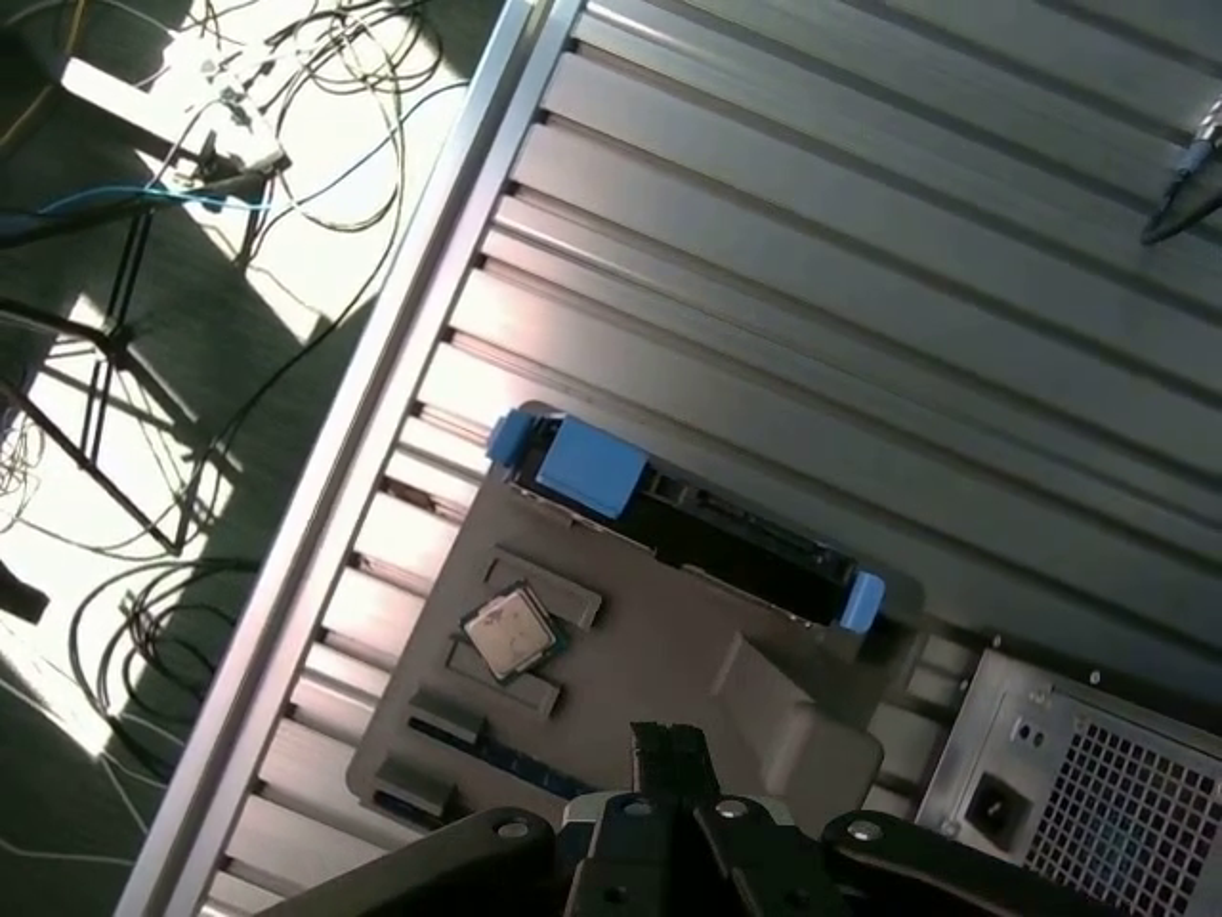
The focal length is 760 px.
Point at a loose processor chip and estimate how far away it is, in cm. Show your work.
Pixel: (506, 631)
Endpoints: (480, 653), (545, 610)
Apparent span = sqrt((545 - 480)^2 + (653 - 610)^2) = 78 px
True span: about 3.6 cm
Distance from the camera = focal length * true span / apparent span = 760 * 3.6 / 78 = 35.1 cm
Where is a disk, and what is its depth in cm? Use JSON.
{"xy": [699, 532], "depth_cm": 21.6}
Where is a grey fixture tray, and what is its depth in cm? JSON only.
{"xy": [631, 667], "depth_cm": 36.1}
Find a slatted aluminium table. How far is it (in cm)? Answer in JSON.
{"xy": [860, 228], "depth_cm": 37.8}
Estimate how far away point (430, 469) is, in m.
0.372
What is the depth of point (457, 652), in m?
0.351
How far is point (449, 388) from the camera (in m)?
0.372
